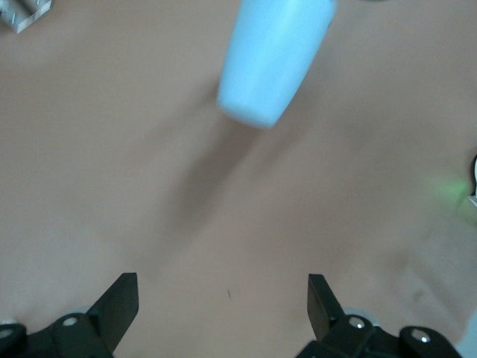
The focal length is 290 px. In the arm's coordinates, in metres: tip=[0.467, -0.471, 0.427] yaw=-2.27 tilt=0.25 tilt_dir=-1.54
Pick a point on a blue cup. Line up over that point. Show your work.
Blue cup: pixel (277, 33)
Spot straight below the gripper: (197, 229)
Error right in the image ≈ 0.063 m
Error up in the image ≈ 0.207 m
Image right, in the arm's axes = (cos(yaw), sin(yaw)) = (cos(-2.27), sin(-2.27)) = (-0.644, -0.765)
Image up, in the arm's axes = (-sin(yaw), cos(yaw)) = (0.765, -0.644)
Move = error right × image right + error up × image up = 0.063 × (-0.644, -0.765) + 0.207 × (0.765, -0.644) = (0.118, -0.182) m
New position = tip + move = (0.467, -0.471) + (0.118, -0.182) = (0.585, -0.653) m
Distance to move = √(0.118² + (-0.182)²) = 0.217 m
Lined up already (within 0.02 m)? 0.217 ≥ 0.02, so no
